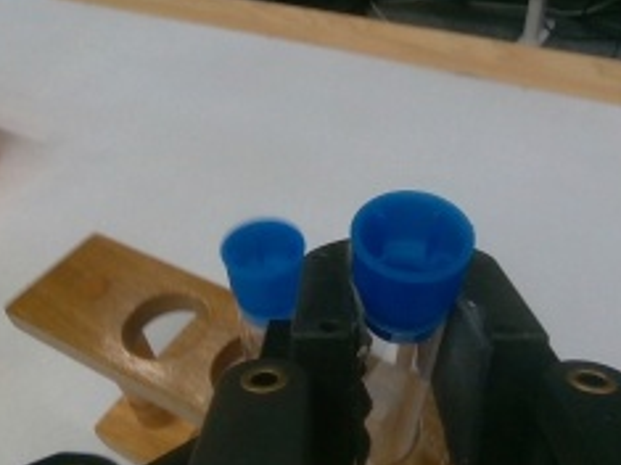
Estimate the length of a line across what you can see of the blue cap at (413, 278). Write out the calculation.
Real size ≈ 1.8 cm
Edge pixels: (413, 191), (413, 339)
Size in pixels = 339 − 191 = 148 px
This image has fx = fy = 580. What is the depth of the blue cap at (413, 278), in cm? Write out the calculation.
Depth = focal length × real size / size in pixels = 580 × 1.8 / 148 = 7.1 cm
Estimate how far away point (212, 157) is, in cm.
34.5
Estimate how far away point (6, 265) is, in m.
0.292
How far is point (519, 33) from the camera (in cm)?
175.3
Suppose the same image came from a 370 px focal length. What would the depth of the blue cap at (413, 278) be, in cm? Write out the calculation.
Depth = focal length × real size / size in pixels = 370 × 1.8 / 148 = 4.5 cm
